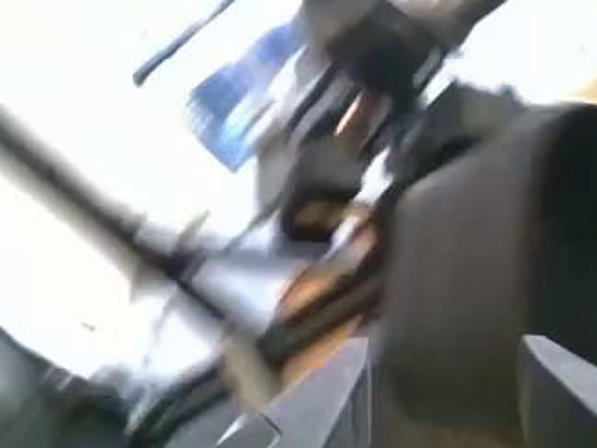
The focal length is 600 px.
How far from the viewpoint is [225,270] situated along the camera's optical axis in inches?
29.72

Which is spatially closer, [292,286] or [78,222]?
[78,222]

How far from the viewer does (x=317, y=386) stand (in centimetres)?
8.2

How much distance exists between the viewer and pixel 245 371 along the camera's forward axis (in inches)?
29.82

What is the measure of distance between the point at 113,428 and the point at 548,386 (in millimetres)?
876

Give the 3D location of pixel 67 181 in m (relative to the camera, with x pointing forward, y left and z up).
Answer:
(0.667, 0.236, 0.043)

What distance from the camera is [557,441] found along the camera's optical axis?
0.079 metres

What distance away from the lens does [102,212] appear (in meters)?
0.686

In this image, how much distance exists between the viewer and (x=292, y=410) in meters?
0.074

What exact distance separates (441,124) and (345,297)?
19.10 inches

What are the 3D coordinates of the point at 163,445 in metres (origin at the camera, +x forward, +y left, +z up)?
(0.871, 0.190, -0.316)

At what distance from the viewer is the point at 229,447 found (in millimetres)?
66

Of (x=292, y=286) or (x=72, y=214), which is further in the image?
(x=292, y=286)

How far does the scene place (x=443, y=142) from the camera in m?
0.330

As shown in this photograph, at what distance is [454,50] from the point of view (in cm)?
36.5

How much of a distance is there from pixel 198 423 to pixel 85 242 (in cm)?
31.4

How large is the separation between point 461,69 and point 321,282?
1.746 feet

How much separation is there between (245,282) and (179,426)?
244 mm

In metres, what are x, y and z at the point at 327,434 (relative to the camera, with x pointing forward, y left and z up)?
(0.067, -0.003, -0.024)

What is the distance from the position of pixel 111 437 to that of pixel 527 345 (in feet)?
2.844
